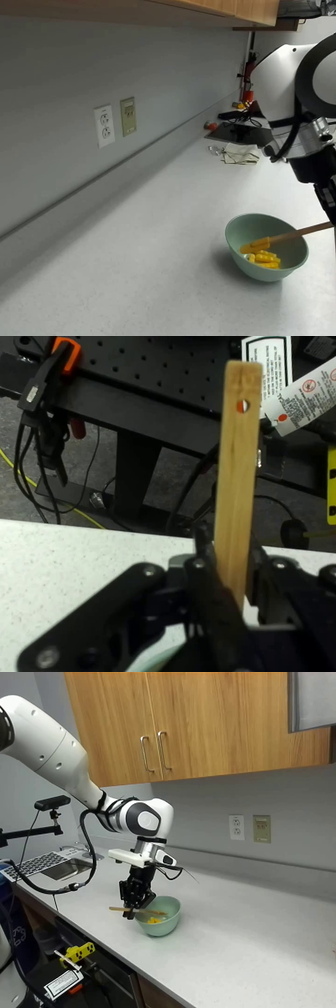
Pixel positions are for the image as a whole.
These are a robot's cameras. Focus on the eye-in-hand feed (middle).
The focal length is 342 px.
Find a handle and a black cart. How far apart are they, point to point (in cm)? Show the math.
Handle: at (237, 476), depth ≈ 13.2 cm
Black cart: at (155, 405), depth ≈ 37.8 cm
Offset across the image ≈ 10.3 cm
Depth offset = 37.8 − 13.2 = 24.6 cm
Distance = √(offset across the image² + depth offset²) = √(10.3² + 24.6²) = 26.7 cm
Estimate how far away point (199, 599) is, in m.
0.099
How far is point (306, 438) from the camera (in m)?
0.390
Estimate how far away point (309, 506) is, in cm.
128.6
